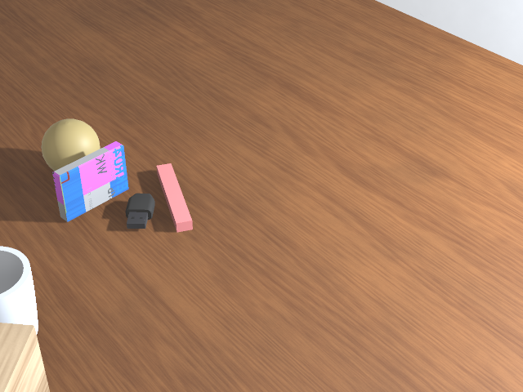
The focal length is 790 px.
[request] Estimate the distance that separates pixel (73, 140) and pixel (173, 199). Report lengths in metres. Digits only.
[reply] 0.080
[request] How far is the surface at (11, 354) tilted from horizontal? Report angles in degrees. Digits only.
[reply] 0
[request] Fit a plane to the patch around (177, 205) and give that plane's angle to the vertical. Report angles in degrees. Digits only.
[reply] 90
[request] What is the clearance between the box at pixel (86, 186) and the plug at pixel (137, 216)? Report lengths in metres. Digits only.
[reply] 0.014
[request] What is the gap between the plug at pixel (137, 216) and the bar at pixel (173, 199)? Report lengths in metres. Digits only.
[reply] 0.009
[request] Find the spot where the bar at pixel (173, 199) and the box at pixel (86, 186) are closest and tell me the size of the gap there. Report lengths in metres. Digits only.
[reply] 0.022
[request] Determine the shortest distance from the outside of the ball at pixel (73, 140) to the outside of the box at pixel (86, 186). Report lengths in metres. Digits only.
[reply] 0.018
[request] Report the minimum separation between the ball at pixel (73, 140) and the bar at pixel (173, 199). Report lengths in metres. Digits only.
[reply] 0.041
